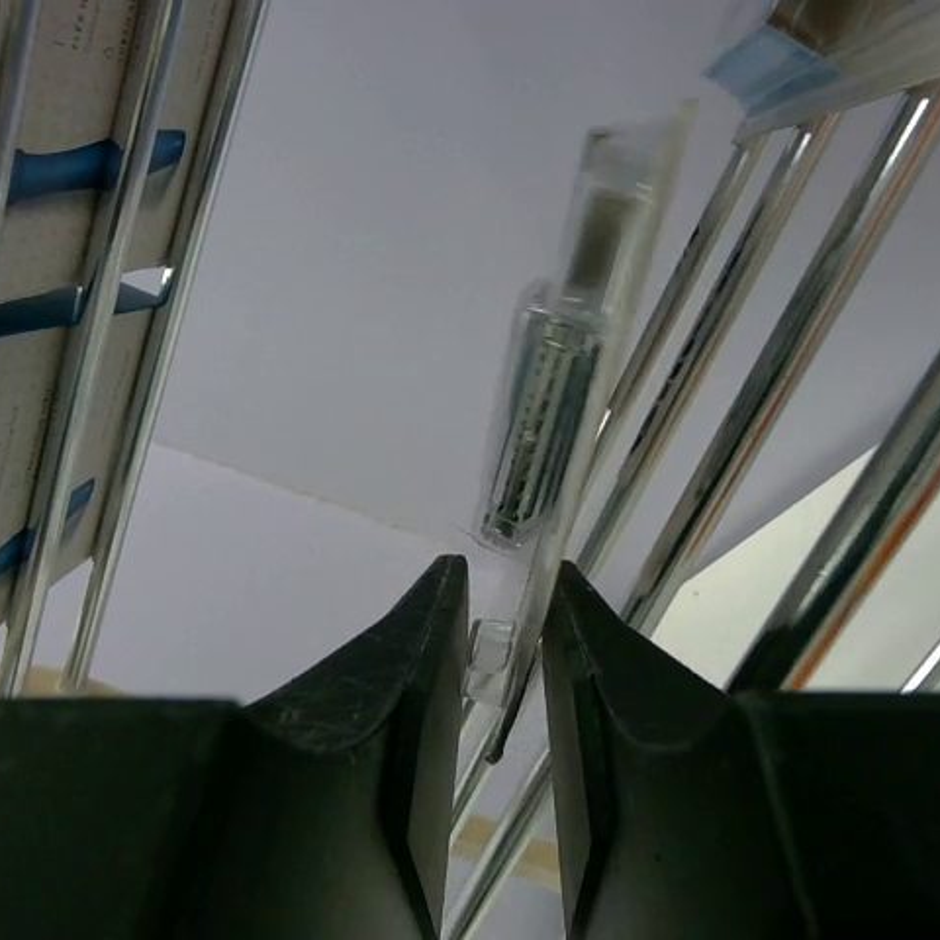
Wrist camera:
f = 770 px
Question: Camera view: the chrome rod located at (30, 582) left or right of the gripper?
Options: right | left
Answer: left

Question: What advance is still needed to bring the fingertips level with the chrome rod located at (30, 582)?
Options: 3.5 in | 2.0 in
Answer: 2.0 in

